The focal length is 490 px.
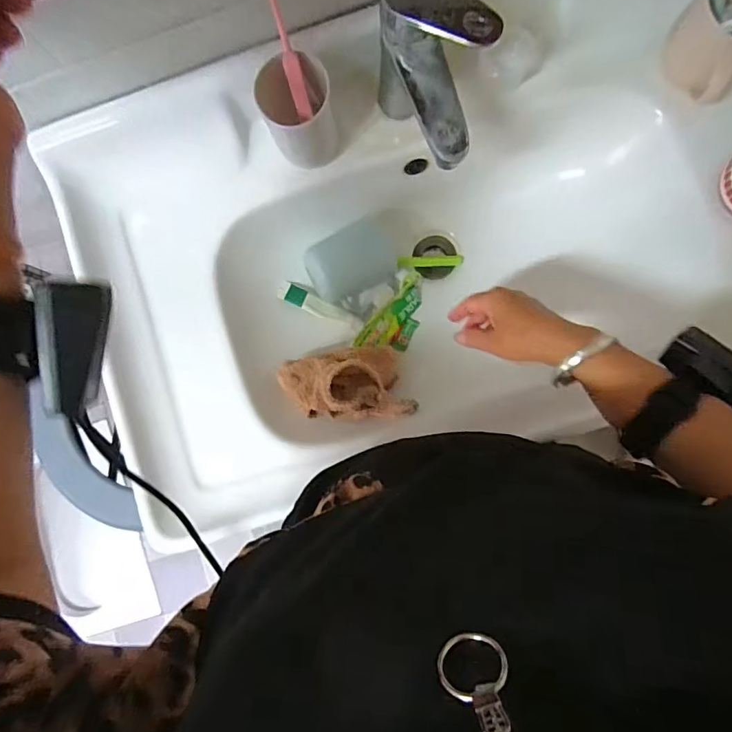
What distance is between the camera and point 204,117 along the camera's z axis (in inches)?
21.51

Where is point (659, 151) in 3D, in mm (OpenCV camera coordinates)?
(318, -231, 546)

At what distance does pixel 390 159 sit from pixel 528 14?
0.665 ft

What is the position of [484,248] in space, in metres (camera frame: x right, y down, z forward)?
(0.156, -0.155, 0.653)

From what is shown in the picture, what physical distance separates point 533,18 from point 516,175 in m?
0.157

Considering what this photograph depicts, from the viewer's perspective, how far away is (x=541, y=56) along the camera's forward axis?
566mm

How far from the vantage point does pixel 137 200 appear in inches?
22.05

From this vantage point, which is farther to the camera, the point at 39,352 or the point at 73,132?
the point at 73,132

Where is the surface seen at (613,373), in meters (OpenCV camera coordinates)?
(0.191, 0.006, 0.380)

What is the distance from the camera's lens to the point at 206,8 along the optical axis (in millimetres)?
466

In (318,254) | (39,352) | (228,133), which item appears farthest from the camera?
(318,254)

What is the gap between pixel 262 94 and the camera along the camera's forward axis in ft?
1.564

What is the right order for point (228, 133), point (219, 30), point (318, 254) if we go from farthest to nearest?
point (318, 254) > point (228, 133) > point (219, 30)

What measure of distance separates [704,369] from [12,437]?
17.68 inches

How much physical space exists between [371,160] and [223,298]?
9.94 inches

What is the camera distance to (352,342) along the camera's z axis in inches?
24.00

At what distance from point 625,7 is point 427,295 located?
36.3 cm

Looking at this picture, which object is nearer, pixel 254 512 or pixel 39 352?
pixel 39 352

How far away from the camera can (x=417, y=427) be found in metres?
0.554

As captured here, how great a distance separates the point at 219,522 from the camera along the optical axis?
0.512 m

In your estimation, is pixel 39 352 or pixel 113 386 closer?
pixel 39 352

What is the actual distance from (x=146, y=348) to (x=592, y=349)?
45.8 centimetres

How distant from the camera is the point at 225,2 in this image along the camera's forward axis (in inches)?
18.33
